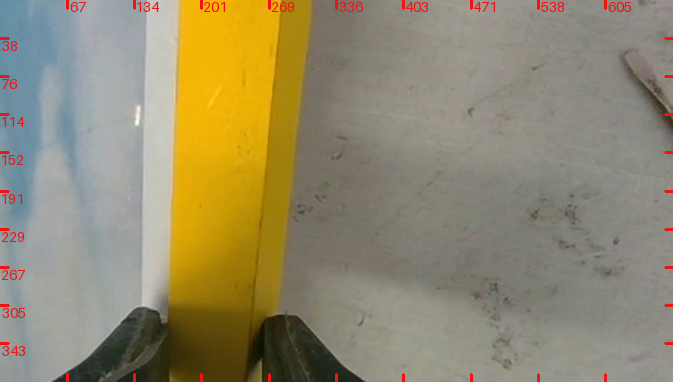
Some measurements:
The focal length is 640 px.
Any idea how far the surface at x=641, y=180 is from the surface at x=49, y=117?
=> It comes to 0.16 metres.
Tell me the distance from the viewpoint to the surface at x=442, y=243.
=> Maybe 0.18 metres.
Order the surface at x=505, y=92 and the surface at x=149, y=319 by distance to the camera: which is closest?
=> The nearer one is the surface at x=149, y=319.
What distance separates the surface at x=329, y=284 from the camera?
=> Close to 0.19 metres.
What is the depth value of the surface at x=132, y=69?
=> The camera is 0.16 metres from the surface at x=132, y=69.
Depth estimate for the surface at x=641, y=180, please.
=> Estimated at 0.17 metres.
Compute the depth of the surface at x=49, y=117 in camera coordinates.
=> 0.17 metres, roughly.
